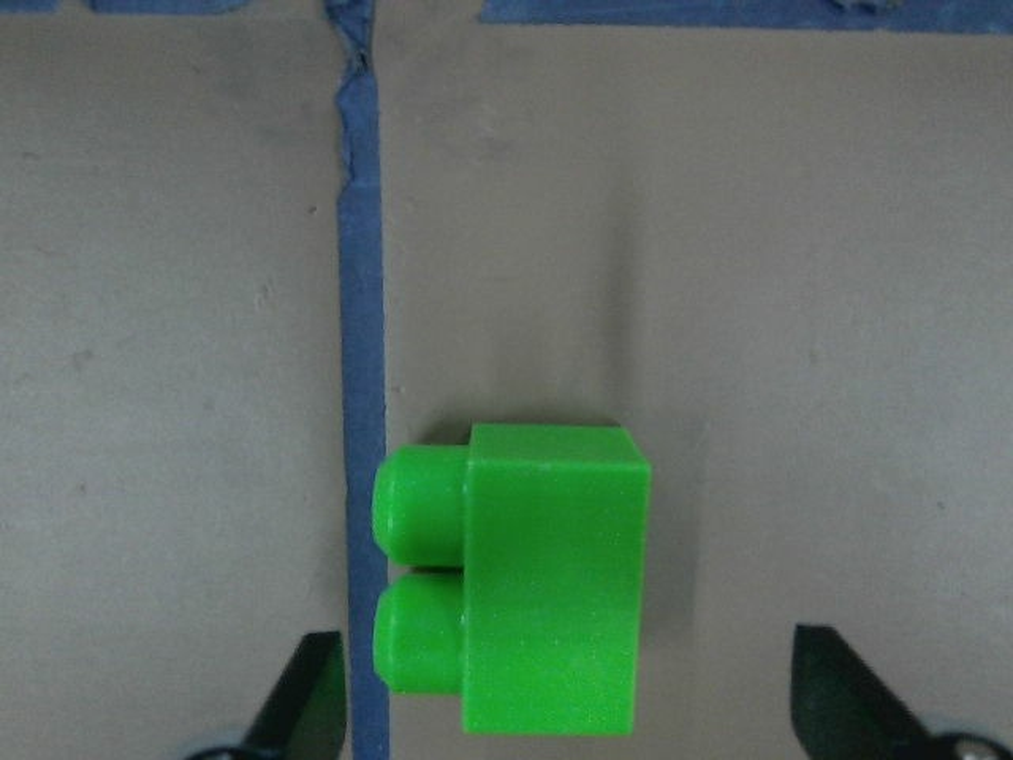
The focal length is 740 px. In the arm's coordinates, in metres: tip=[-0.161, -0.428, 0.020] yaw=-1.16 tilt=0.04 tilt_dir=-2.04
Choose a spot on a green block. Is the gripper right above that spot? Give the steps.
Green block: at (529, 513)
Going straight down, the gripper lands at: (563, 645)
Error right in the picture ≈ -0.007 m
Error up in the picture ≈ 0.031 m
Picture right, in the arm's axes = (cos(yaw), sin(yaw)) = (cos(-1.16), sin(-1.16)) = (0.399, -0.917)
Picture up, in the arm's axes = (-sin(yaw), cos(yaw)) = (0.917, 0.399)
Move = error right · picture right + error up · picture up = -0.007 · (0.399, -0.917) + 0.031 · (0.917, 0.399) = (0.026, 0.019) m
New position = tip + move = (-0.161, -0.428) + (0.026, 0.019) = (-0.135, -0.409) m
Distance to move = √(0.026² + 0.019²) = 0.032 m
Lined up (within 0.02 m)? 0.032 ≥ 0.02, so no
